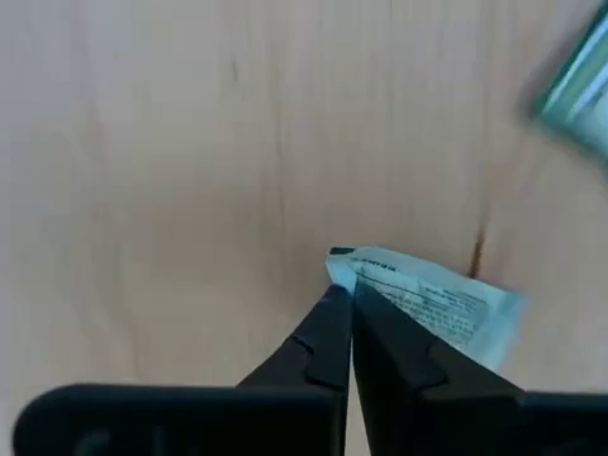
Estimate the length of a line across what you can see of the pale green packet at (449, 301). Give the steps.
True size: about 5.1 cm
Endpoints: (353, 248), (514, 337)
Size in pixels = sqrt((514 - 353)^2 + (337 - 248)^2) = 184 px
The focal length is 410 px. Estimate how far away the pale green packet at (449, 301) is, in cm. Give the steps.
Distance from the camera = focal length * true size / size in pixels = 410 * 5.1 / 184 = 11.4 cm
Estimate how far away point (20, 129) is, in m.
0.105
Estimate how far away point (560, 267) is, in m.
0.109
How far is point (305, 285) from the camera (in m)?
0.113
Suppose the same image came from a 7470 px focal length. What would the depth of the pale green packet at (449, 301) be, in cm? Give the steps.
Distance from the camera = focal length * true size / size in pixels = 7470 * 5.1 / 184 = 207.0 cm
